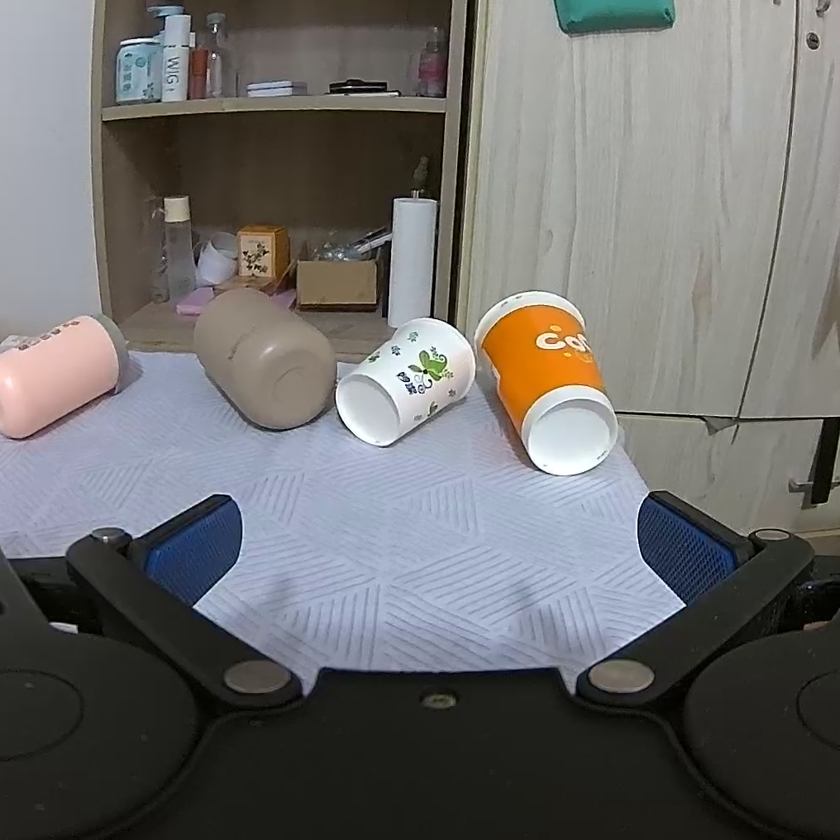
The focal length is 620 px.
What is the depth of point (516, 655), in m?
0.240
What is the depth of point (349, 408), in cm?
40.0
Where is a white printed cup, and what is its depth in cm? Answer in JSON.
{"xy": [406, 380], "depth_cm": 38.5}
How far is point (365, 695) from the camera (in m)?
0.055
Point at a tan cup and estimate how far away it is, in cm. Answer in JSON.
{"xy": [268, 370], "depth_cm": 37.7}
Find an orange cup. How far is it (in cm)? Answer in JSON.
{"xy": [549, 379], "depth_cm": 37.6}
